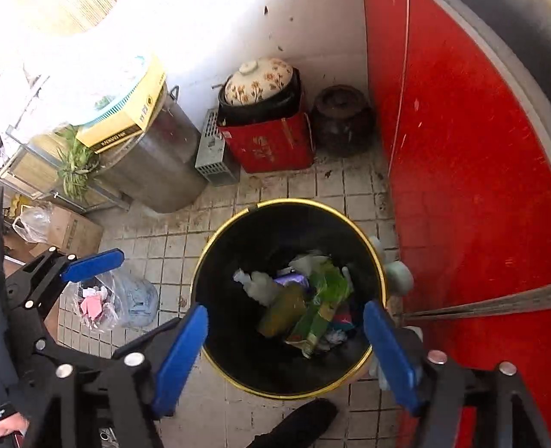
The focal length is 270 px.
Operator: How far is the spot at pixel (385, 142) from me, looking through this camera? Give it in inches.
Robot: ~26.2 inches
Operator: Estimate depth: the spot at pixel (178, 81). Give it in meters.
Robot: ~0.818 meters
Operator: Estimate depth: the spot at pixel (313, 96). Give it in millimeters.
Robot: ~867 millimeters
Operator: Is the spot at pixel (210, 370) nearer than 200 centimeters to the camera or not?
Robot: Yes
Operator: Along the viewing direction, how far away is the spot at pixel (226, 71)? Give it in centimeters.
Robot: ~79.5 centimeters
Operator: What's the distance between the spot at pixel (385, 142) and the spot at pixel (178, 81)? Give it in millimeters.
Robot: ~737 millimeters
